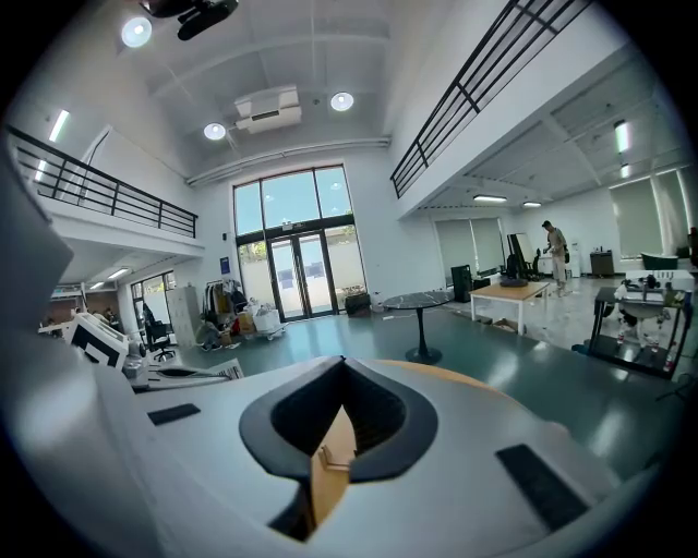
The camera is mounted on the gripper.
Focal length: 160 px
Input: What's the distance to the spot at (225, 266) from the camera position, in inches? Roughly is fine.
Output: 150 in.
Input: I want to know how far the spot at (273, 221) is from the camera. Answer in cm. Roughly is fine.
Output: Maybe 414 cm.
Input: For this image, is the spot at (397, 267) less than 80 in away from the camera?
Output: No
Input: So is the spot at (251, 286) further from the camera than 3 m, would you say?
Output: Yes
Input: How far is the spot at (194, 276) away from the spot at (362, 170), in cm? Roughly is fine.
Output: Just about 556 cm.
